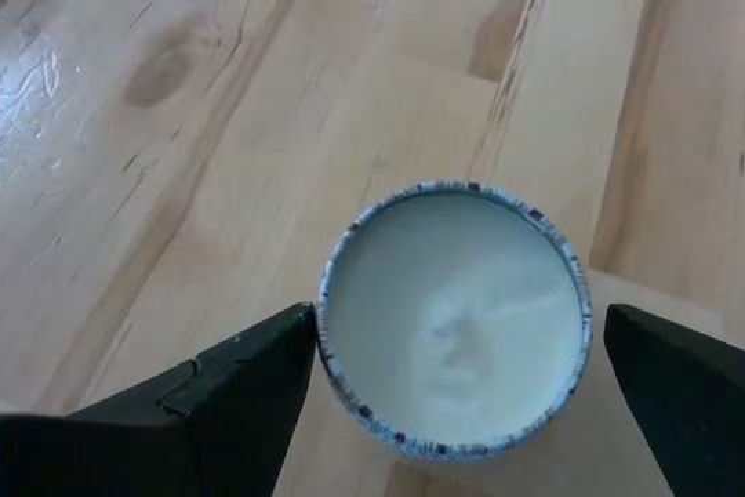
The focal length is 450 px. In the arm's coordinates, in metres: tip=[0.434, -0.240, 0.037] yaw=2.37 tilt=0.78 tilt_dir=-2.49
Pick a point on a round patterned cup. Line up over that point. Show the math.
Round patterned cup: at (450, 318)
Spot straight below the gripper: (460, 330)
Gap right in the image ~ -0.003 m
Gap up in the image ~ 0.001 m
Image right, in the arm's axes = (cos(yaw), sin(yaw)) = (cos(2.37), sin(2.37)) = (-0.717, 0.697)
Image up, in the arm's axes = (-sin(yaw), cos(yaw)) = (-0.697, -0.717)
Move = gap right * image right + gap up * image up = -0.003 * (-0.717, 0.697) + 0.001 * (-0.697, -0.717) = (0.001, -0.003) m
New position = tip + move = (0.434, -0.240) + (0.001, -0.003) = (0.435, -0.243) m
Distance to move = sqrt(0.001**2 + (-0.003)**2) = 0.003 m
Lined up already (within 0.02 m)? 0.003 < 0.02, so yes
